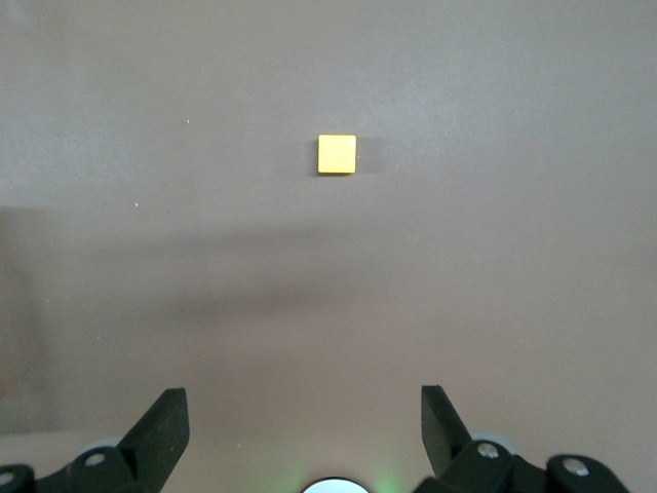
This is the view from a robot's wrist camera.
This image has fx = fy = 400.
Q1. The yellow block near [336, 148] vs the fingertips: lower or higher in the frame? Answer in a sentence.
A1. In the frame, the yellow block near [336, 148] appears higher than the fingertips.

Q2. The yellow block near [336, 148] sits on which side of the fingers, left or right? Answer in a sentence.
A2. With respect to the fingers, the yellow block near [336, 148] is located on the right.

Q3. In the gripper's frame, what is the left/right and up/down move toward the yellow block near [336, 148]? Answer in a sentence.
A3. In the end effector's frame, pointing the fingers straight at the yellow block near [336, 148] calls for a shift of 21 millimetres to the right and 150 millimetres up.

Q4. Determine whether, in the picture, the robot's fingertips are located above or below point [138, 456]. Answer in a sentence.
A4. In the picture, the robot's fingertips are above point [138, 456].

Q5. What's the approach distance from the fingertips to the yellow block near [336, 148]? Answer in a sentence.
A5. The forward distance from the fingertips along the gripper's pointing direction to the yellow block near [336, 148] is 397 millimetres.

